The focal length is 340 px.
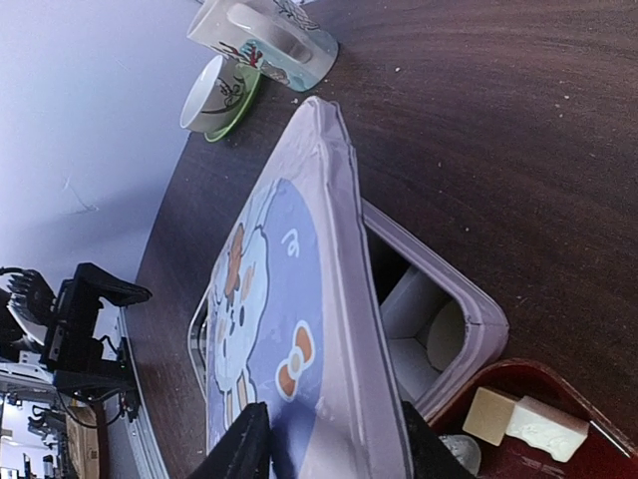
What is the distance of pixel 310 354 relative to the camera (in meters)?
0.090

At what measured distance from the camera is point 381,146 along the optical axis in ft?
0.804

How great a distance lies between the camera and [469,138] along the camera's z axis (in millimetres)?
193

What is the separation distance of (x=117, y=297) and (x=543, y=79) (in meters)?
0.421

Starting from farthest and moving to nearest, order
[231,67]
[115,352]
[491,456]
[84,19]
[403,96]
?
[115,352], [84,19], [231,67], [403,96], [491,456]

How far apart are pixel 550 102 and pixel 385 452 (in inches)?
7.73

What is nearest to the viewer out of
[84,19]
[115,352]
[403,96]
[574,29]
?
[574,29]

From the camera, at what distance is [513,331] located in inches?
5.75

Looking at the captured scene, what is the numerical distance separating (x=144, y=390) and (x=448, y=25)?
0.660 metres

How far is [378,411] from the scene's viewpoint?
0.067 metres

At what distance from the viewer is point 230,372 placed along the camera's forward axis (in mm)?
159

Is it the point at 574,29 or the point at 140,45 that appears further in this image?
the point at 140,45

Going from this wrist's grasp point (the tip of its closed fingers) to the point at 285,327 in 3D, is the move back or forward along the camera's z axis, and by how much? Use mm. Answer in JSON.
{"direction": "forward", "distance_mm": 20}

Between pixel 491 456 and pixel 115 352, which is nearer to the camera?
pixel 491 456

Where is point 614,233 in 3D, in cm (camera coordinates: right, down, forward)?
(13.8, -0.2, 12.0)

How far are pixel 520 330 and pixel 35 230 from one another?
0.817 m

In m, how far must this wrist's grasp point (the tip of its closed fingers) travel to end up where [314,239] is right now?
0.056

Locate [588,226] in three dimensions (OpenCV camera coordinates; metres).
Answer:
(0.129, -0.005, 0.130)

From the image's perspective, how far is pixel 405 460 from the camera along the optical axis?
6.0 cm

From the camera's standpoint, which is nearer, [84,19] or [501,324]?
[501,324]

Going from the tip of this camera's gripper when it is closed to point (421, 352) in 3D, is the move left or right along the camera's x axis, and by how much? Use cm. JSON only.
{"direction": "right", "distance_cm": 5.3}

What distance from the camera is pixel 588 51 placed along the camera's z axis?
0.457 ft

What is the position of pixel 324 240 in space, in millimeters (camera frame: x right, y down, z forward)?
(0, 1, 101)

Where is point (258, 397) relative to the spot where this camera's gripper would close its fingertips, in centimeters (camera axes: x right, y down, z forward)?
(-2.7, 0.7, 2.6)

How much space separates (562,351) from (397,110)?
0.199 metres

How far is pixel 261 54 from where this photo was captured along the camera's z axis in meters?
0.287

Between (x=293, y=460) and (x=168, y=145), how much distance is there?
0.719 m
